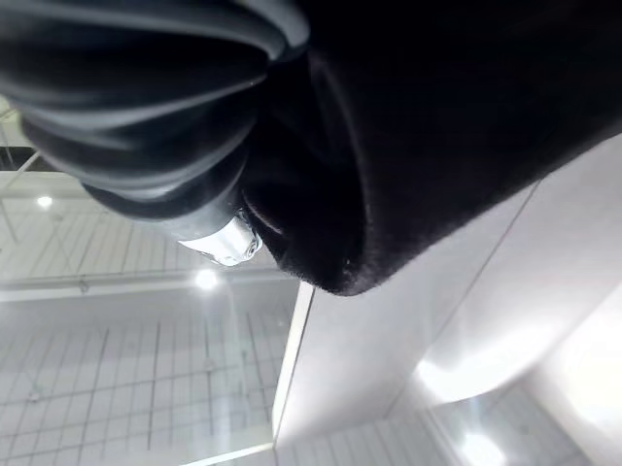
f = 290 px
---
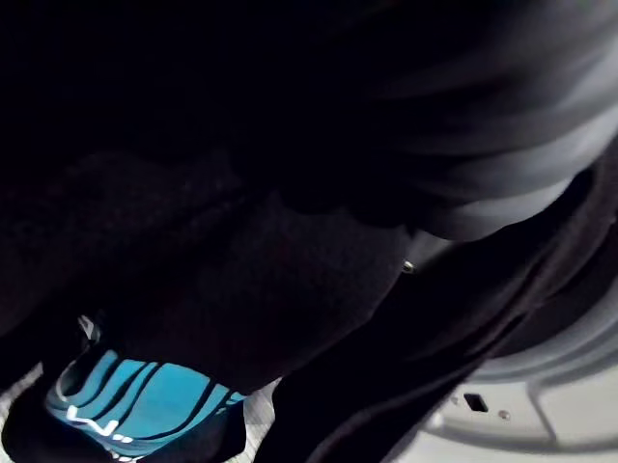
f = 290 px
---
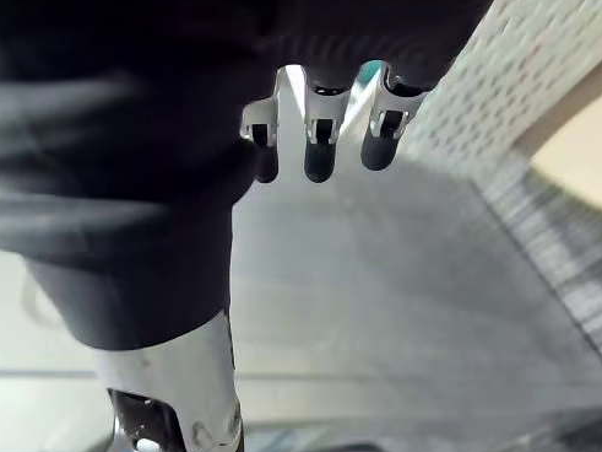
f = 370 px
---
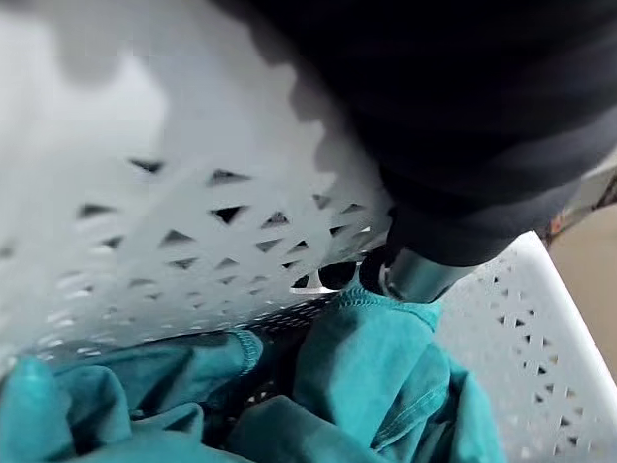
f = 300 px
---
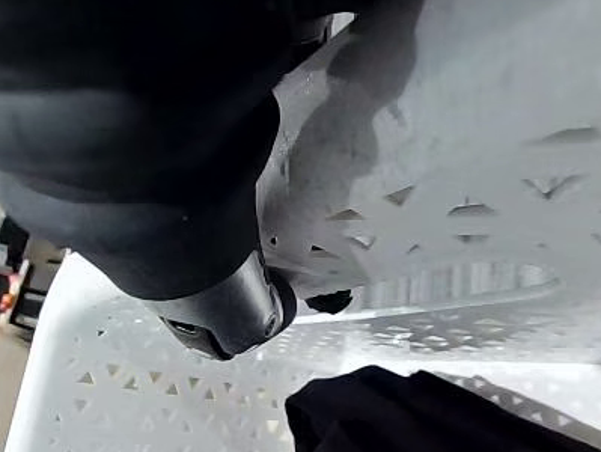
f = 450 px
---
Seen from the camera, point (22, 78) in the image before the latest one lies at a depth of 32 millimeters.
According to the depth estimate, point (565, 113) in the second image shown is 92 millimeters from the camera.
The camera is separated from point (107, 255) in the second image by 80 millimeters.
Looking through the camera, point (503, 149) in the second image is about 71 millimeters away.
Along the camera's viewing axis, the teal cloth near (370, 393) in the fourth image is 124 millimeters out.
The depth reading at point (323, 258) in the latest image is 97 millimeters.
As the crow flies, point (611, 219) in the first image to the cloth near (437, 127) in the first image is 1062 millimeters.
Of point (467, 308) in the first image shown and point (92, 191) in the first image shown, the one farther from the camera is point (467, 308) in the first image shown.
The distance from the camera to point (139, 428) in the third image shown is 65 millimeters.
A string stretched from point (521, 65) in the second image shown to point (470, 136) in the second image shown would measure 18 millimeters.
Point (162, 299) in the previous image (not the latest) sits 90 millimeters from the camera.
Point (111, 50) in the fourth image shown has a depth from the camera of 31 millimeters.
